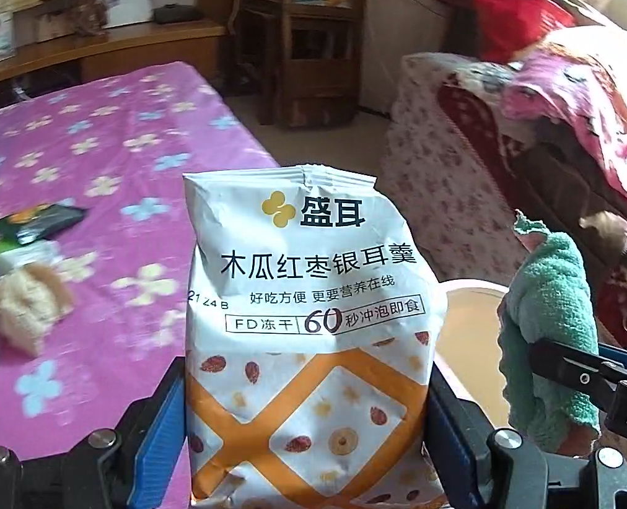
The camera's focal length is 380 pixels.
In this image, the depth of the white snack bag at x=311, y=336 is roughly 10 cm.
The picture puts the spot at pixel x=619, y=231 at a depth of 50 cm.
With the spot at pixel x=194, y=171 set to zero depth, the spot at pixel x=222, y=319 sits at -30 cm.
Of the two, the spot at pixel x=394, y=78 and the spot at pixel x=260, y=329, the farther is the spot at pixel x=394, y=78.
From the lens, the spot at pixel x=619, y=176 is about 51 cm away.
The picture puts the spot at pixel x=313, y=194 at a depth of 12 cm.
